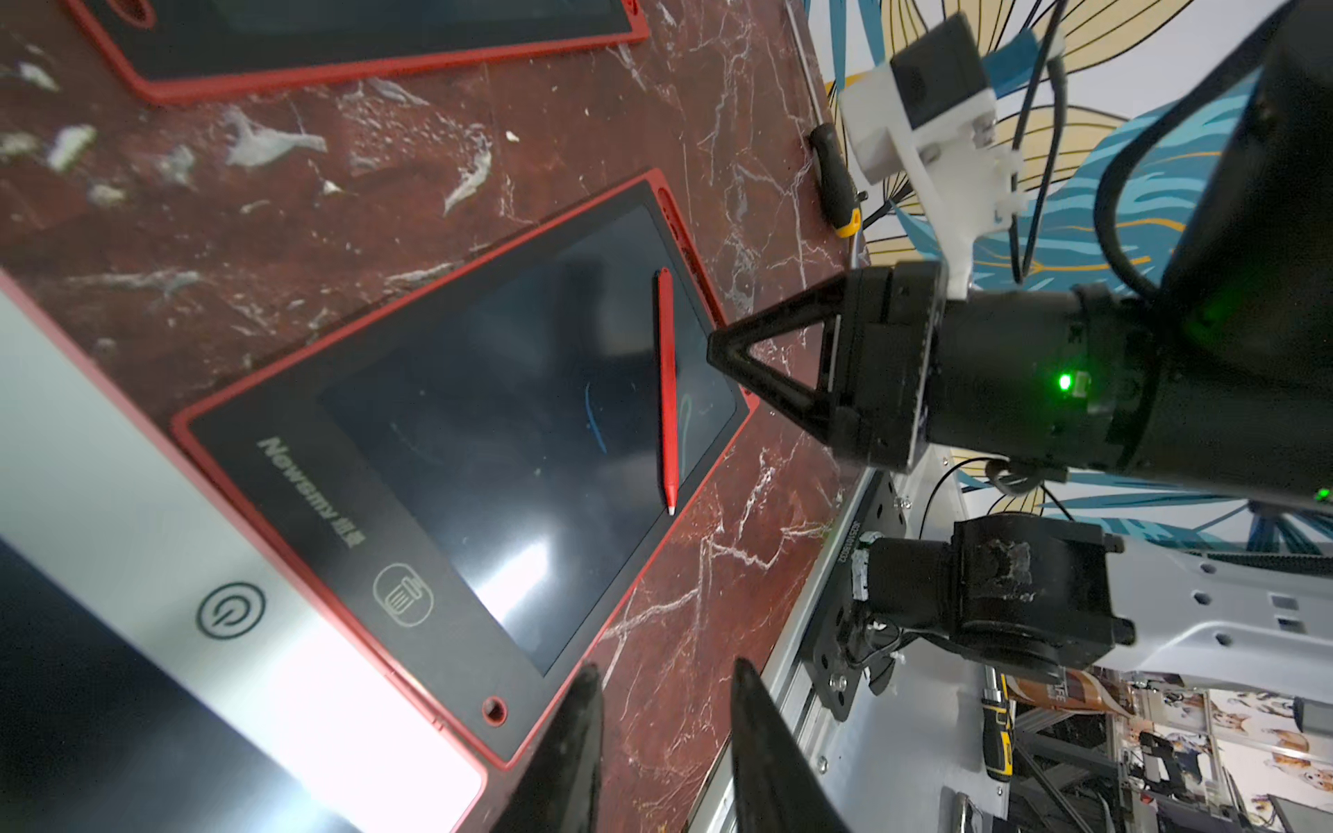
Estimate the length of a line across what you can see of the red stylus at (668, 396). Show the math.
Actual size ≈ 12.1 cm
Edges: (664, 268), (672, 515)
Size in the image = √((672 - 664)² + (515 - 268)²) = 247 px
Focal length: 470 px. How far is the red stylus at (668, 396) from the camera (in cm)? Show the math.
Distance = focal length × actual size / size in the image = 470 × 12.1 / 247 = 23.0 cm
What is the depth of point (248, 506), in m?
0.122
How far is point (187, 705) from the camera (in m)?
0.111
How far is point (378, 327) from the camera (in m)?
0.148
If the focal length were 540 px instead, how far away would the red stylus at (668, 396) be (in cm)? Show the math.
Distance = focal length × actual size / size in the image = 540 × 12.1 / 247 = 26.5 cm
